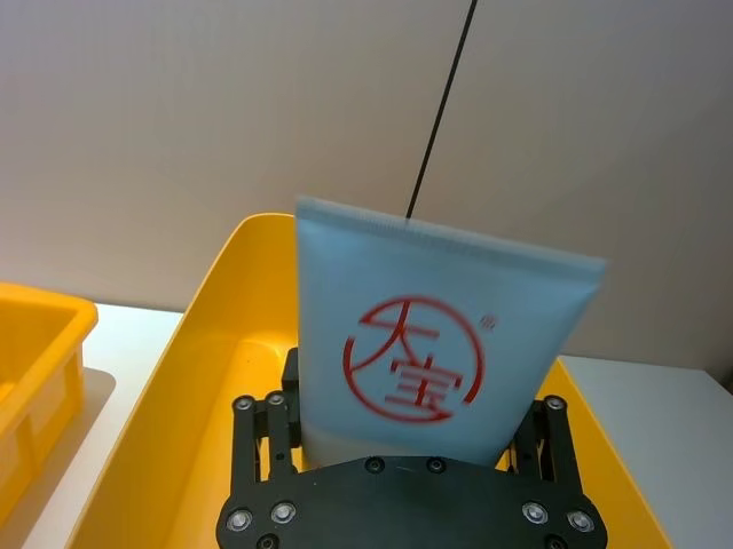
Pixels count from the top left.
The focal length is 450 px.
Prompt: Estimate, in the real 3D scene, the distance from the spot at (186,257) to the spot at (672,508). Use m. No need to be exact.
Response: ~0.44 meters

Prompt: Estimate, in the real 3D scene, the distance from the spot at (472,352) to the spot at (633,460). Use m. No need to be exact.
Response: ~0.36 meters

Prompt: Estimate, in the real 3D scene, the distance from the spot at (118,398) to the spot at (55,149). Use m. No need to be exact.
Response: ~0.18 meters

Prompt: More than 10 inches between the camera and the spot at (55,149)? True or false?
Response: True

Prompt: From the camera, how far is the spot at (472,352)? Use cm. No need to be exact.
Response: ~11 centimeters

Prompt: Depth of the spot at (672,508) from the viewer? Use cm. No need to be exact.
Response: ~34 centimeters

